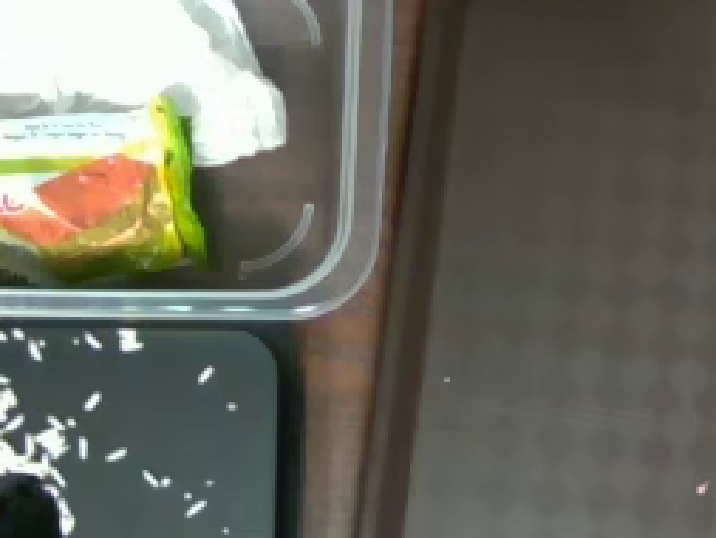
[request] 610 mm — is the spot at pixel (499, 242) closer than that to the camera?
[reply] Yes.
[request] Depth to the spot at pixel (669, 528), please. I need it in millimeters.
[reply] 307 mm.
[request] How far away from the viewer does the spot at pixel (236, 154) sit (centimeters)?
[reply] 28.5 cm.
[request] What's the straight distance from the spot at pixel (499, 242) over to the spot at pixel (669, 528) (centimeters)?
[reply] 11.2 cm.
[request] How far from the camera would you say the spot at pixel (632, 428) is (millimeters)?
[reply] 310 mm.
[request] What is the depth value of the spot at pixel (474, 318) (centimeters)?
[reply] 31.2 cm.
